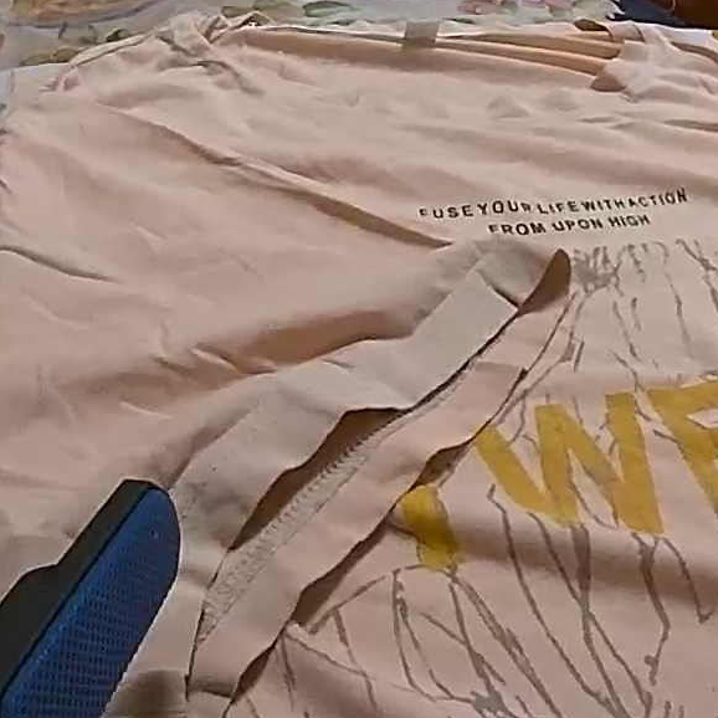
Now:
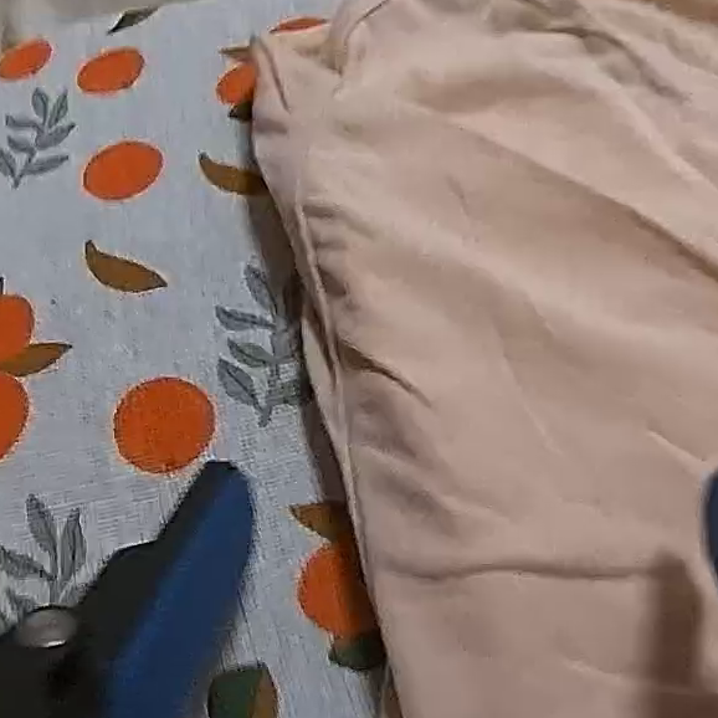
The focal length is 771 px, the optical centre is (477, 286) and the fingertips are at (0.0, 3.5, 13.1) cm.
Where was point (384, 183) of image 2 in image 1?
[41, 126]
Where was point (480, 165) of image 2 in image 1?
[101, 120]
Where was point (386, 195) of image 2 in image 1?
[40, 130]
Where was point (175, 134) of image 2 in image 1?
out of view
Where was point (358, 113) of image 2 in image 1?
[44, 101]
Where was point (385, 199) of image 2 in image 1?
[38, 129]
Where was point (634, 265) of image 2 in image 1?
[165, 159]
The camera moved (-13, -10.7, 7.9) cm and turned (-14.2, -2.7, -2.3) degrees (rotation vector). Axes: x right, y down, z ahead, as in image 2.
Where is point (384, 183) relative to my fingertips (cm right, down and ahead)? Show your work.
Same point in image 1: (41, 126)
Lens distortion: too large to triangulate
Depth ≈ 15.9 cm
Right of the camera = (x − centre x) × depth / focal length = (384 − 477) × 15.9 / 771 = -1.9 cm
Down from the camera = (y − centre y) × depth / focal length = (183 − 286) × 15.9 / 771 = -2.1 cm
Offset = (right, down, depth) − fingertips = (-1.9, -2.1, 15.9) − (0.0, 3.5, 13.1) = (-1.9, -5.6, 2.8) cm
If I closed now, would that point be between the fingertips? no
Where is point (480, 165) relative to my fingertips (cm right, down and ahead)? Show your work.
Same point in image 1: (101, 120)
Lens distortion: too large to triangulate
Depth ≈ 17.6 cm
Right of the camera = (x − centre x) × depth / focal length = (480 − 477) × 17.6 / 771 = 0.1 cm
Down from the camera = (y − centre y) × depth / focal length = (165 − 286) × 17.6 / 771 = -2.8 cm
Offset = (right, down, depth) − fingertips = (0.1, -2.8, 17.6) − (0.0, 3.5, 13.1) = (0.1, -6.3, 4.5) cm
If I closed now, would that point be between the fingertips? no
